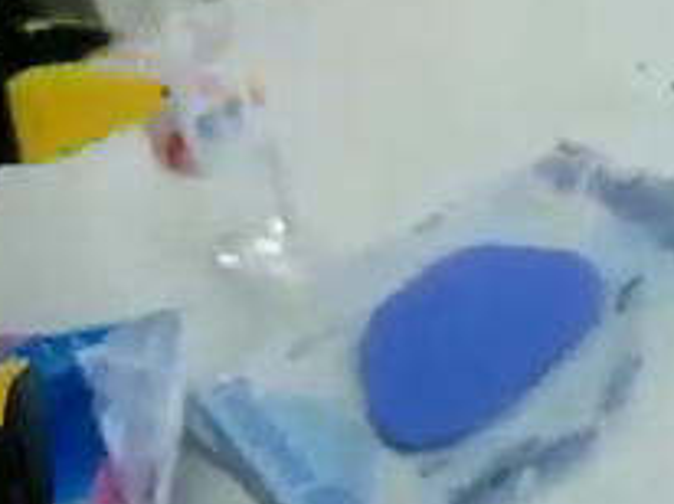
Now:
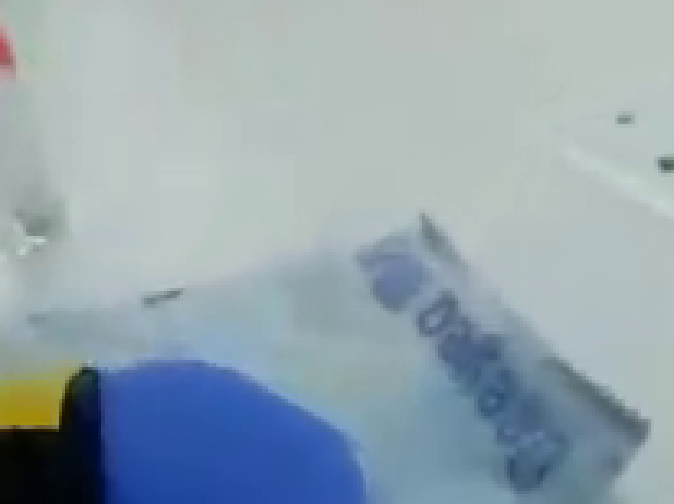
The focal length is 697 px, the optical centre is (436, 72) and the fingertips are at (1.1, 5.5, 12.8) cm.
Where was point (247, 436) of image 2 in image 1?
[521, 272]
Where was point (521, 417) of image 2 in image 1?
[662, 214]
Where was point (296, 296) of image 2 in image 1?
[503, 202]
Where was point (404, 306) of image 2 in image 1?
[575, 185]
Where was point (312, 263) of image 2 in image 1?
[504, 181]
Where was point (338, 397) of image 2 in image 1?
[561, 237]
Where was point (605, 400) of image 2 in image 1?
out of view
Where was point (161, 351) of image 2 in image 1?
[444, 250]
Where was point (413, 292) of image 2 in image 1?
[577, 176]
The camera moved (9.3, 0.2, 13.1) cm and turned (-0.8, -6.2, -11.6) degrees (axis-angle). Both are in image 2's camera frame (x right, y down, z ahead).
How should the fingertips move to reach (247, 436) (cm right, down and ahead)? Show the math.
Match in image 1: (521, 272)
Lens distortion: too large to triangulate
Depth ≈ 14.3 cm
Right of the camera ≈ -4.5 cm
Down from the camera ≈ 8.6 cm
Offset = (right, down, depth) - fingertips = (-4.5, 8.6, 14.3) - (1.1, 5.5, 12.8) = (-5.6, 3.1, 1.5) cm
Would the fingertips close on that exact spot? no
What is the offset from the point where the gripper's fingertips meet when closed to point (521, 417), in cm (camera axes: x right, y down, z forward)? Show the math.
Match in image 1: (662, 214)
Lens distortion: significant, but it mostly cancels in the depth
Corrected for the turn = (662, 214) rotated by (0.8, 6.2, 11.6) degrees = (713, 261)
Disparity in x = 713 - 521 = 192 px
Pixels from centre = 713 - 436 = 277 px
Depth = (focal length * move right - pixels from centre * move ahead) / disparity = (697 * 9.3 - 277 * 13.1) / 192 = (6482.1 - 3628.7) / 192 = 2853.4 / 192 = 14.9 cm
Right of the camera ≈ 2.0 cm
Down from the camera ≈ 8.2 cm
Offset = (right, down, depth) - fingertips = (2.0, 8.2, 14.9) - (1.1, 5.5, 12.8) = (0.9, 2.7, 2.1) cm
Would the fingertips close on that exact spot? no
